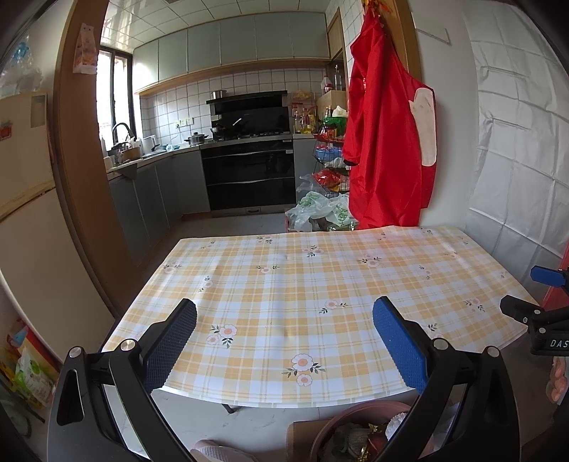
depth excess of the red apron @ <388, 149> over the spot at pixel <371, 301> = 16.6 centimetres
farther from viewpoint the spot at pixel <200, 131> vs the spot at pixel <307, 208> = The spot at pixel <200, 131>
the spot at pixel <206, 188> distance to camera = 211.3 centimetres
